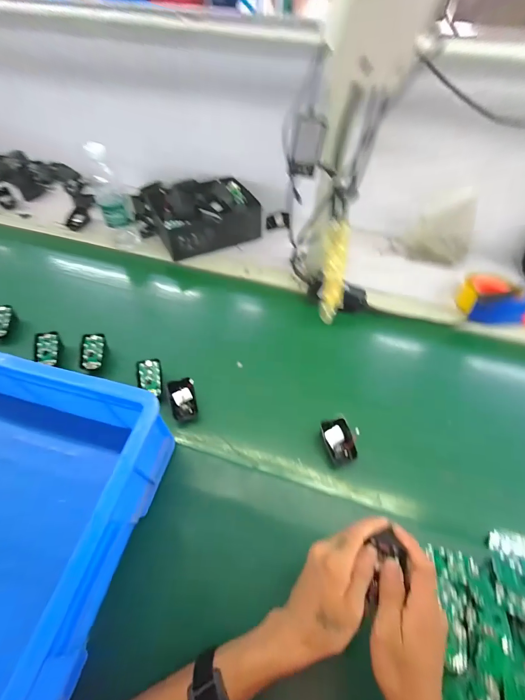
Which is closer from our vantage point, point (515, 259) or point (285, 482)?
point (285, 482)

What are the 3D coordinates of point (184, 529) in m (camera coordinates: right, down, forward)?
(-0.111, 0.256, 0.474)

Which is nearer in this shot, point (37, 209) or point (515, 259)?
point (515, 259)

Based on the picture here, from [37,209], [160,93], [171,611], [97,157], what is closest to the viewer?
[171,611]

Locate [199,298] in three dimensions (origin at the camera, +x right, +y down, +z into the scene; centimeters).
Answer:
(-19.4, -15.8, 100.3)

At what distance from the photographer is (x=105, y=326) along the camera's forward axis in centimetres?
86.9

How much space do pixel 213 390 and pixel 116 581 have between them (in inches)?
25.53

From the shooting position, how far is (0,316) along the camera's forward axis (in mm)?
643

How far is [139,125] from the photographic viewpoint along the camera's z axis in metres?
1.616

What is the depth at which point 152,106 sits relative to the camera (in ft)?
5.235

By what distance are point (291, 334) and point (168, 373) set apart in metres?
0.403

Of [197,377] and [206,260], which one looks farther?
[197,377]

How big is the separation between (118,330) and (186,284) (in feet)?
0.773

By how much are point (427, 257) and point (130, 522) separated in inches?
32.77

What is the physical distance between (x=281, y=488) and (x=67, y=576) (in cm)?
28.5

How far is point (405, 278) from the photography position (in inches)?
33.55

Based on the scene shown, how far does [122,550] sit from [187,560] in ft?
0.292

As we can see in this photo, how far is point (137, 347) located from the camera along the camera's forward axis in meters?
0.929

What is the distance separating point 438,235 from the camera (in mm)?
785

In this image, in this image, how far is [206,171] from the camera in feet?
6.041

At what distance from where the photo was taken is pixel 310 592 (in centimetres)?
33.4

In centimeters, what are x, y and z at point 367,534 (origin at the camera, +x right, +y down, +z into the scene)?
(10.8, 19.0, 34.7)

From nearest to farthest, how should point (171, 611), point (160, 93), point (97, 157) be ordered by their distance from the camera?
1. point (171, 611)
2. point (97, 157)
3. point (160, 93)
